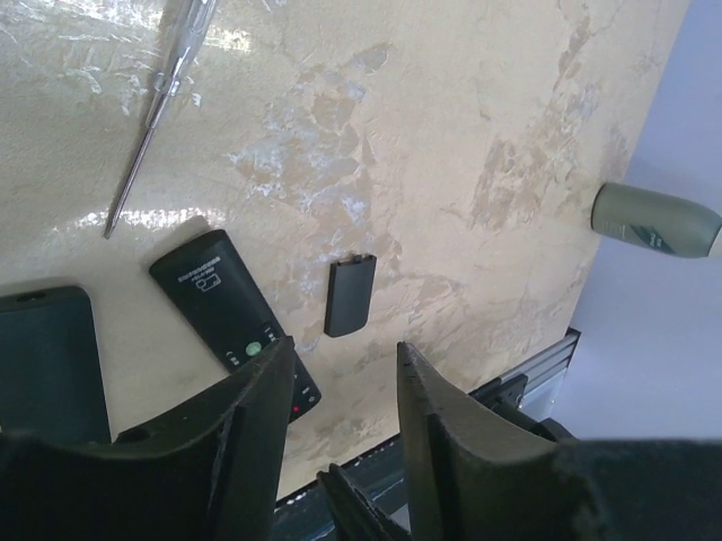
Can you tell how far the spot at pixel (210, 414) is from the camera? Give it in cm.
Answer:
Approx. 8.3 centimeters
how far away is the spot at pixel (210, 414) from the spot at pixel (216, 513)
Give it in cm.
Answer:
Approx. 1.9 centimeters
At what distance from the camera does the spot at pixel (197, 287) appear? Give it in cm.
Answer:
Approx. 21.3 centimeters
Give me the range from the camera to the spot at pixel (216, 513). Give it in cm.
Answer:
Approx. 6.8 centimeters
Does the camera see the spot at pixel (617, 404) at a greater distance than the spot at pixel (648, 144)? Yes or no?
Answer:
Yes
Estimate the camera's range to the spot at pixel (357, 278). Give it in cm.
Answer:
Approx. 30.5 centimeters
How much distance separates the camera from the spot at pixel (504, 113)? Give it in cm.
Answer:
Approx. 36.6 centimeters
